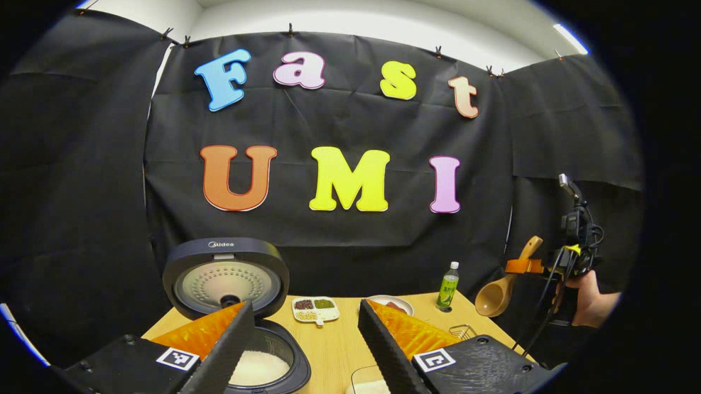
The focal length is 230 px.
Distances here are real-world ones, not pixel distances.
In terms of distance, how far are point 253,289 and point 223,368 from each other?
0.33m

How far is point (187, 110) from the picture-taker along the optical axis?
706 mm

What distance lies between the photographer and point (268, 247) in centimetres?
32.6

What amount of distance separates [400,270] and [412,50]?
123.7cm

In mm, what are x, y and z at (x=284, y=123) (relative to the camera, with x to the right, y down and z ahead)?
(-251, -336, 827)

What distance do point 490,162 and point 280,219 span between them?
100.3 centimetres

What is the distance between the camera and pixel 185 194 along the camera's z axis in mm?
732

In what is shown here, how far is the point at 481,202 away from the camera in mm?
929

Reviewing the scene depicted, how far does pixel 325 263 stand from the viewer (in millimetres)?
870

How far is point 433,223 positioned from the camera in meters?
0.93

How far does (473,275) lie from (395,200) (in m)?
0.56

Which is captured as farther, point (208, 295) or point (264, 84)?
point (264, 84)

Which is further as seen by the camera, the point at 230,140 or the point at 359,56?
the point at 359,56

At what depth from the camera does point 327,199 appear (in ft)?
2.87

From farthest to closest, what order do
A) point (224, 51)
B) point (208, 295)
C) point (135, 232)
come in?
1. point (224, 51)
2. point (135, 232)
3. point (208, 295)

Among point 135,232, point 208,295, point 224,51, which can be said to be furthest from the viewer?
point 224,51

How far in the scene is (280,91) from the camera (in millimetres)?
812

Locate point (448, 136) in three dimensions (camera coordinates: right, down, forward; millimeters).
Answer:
(457, -313, 941)

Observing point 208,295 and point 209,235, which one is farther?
point 209,235

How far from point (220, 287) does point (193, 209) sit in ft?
1.98

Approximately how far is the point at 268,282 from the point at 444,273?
2.689ft

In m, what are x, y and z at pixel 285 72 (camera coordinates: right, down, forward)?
(-0.249, -0.600, 0.794)

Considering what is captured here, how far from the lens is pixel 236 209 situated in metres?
0.80
